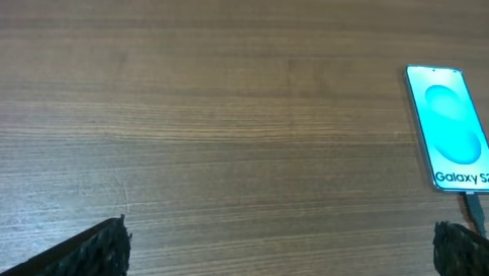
What's the distance between the gripper's fingertips and the phone @ (462, 165)? 27.5 cm
